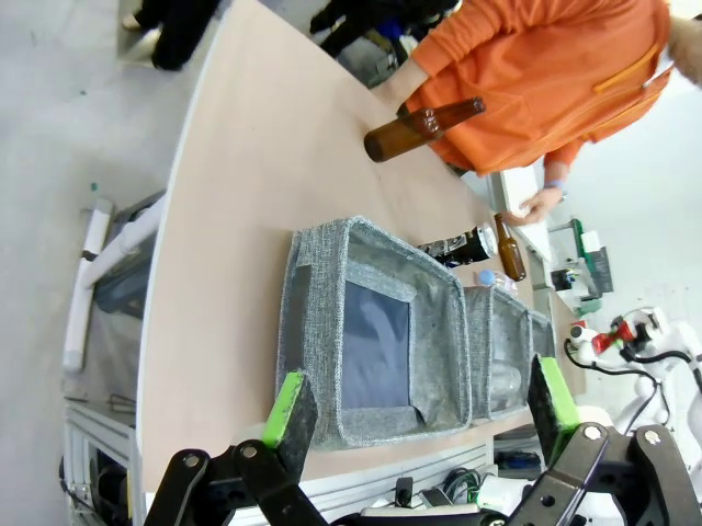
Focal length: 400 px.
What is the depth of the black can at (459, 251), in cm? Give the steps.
Actual size ≈ 4.6 cm
Endpoints: (455, 236), (464, 264)
Size in pixels = √((464 − 455)² + (264 − 236)²) = 29 px
Distance = focal length × actual size / size in pixels = 400 × 4.6 / 29 = 63.4 cm
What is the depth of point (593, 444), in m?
0.08
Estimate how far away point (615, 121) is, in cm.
71.4
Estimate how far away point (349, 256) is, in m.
0.47
